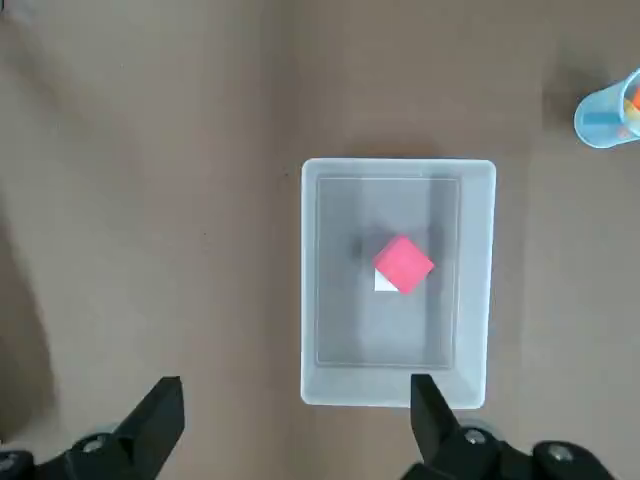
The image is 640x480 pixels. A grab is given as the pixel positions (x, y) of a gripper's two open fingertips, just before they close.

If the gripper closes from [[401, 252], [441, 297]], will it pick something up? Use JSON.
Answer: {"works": false, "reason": "finger_hits_object"}

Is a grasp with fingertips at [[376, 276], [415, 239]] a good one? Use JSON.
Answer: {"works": true}

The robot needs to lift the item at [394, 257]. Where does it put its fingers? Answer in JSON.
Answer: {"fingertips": [[386, 288], [414, 235]]}

